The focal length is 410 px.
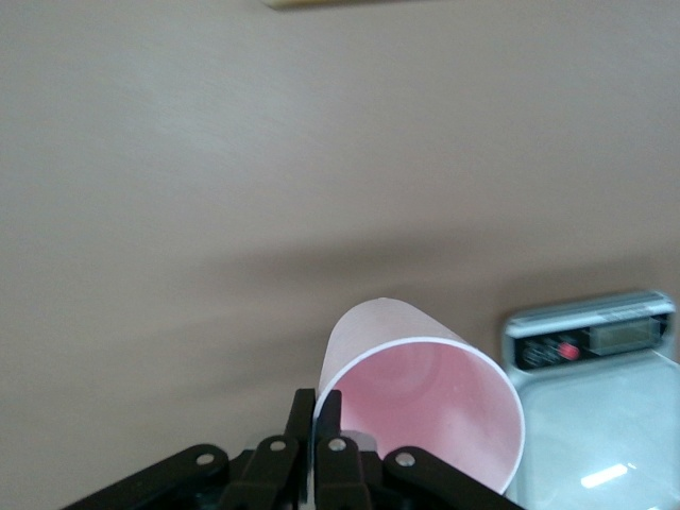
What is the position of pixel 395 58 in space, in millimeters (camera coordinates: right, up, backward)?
(36, 139, -283)

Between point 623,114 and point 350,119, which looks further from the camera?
point 623,114

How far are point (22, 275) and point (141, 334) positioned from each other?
0.087 meters

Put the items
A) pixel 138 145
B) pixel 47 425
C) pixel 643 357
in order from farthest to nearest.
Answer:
pixel 643 357
pixel 47 425
pixel 138 145

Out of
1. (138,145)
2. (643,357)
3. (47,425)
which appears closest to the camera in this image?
(138,145)

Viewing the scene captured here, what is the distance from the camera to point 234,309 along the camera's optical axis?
0.305 meters

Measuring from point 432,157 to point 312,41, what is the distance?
0.115 meters

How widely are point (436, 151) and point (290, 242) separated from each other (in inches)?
4.94

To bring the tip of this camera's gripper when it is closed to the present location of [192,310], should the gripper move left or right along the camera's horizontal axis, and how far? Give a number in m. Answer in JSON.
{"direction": "left", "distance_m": 0.100}

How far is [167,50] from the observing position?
264 millimetres

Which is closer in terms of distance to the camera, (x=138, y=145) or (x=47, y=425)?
(x=138, y=145)

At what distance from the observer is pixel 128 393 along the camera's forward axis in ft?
1.009

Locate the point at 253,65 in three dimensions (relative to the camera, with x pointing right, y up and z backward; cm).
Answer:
(-6.0, 12.9, -27.3)

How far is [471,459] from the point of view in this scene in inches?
6.63

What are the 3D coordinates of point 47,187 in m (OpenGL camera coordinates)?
(-0.197, 0.048, -0.271)

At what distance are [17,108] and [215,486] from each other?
27.9 centimetres

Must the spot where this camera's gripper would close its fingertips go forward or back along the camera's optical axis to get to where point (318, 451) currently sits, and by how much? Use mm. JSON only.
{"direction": "back", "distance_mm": 49}

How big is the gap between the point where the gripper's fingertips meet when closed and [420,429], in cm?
6.3

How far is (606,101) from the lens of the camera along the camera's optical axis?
309 millimetres

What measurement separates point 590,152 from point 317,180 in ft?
0.697

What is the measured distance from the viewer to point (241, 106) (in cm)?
27.7

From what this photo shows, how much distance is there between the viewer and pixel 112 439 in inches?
12.33

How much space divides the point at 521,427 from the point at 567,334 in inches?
8.26

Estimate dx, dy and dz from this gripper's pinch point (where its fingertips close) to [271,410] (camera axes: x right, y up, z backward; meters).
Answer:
(-0.047, -0.058, -0.161)

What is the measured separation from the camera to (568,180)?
0.318m

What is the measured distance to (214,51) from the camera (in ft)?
0.879

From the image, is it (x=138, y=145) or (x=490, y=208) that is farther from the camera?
(x=490, y=208)
